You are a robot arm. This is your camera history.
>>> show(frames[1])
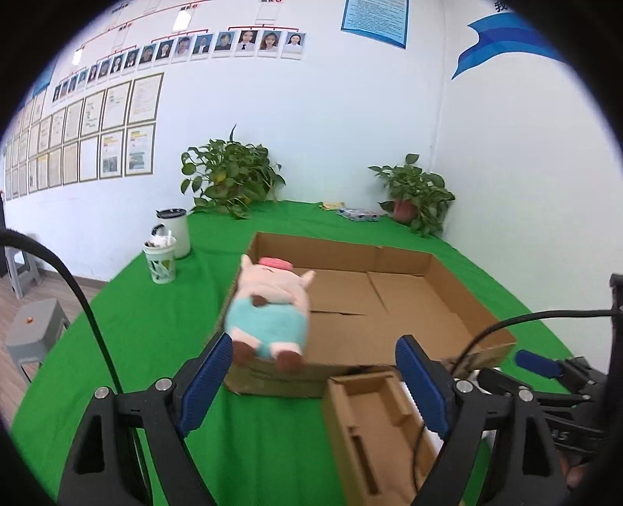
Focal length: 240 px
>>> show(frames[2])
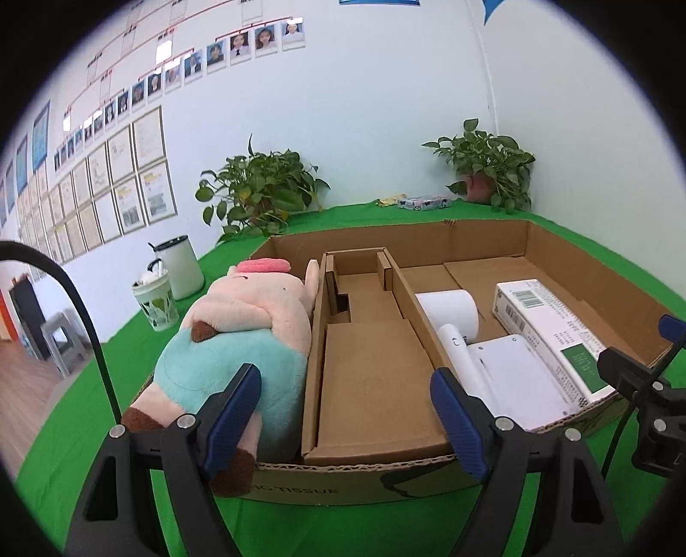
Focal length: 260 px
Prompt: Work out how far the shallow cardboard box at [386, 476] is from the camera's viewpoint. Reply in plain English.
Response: I'd say 0.091 m.

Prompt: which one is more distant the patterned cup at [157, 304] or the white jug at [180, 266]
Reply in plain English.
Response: The white jug is the farther one.

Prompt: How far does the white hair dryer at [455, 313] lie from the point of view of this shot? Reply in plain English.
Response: That's 0.209 m.

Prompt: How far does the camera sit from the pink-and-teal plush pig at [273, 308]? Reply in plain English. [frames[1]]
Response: I'd say 0.246 m.

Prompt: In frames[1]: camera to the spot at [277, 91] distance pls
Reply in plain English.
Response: Somewhere near 0.932 m.

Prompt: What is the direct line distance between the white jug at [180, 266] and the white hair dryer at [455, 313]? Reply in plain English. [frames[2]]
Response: They're about 0.463 m apart.

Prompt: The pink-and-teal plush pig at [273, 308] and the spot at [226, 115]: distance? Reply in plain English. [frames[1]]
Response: Roughly 1.132 m.

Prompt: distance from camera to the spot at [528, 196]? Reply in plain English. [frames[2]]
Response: Somewhere near 0.835 m.

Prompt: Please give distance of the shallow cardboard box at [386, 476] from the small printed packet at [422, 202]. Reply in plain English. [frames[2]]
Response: The distance is about 0.932 m.

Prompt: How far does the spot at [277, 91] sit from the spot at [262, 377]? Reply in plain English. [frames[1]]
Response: Just about 1.226 m.

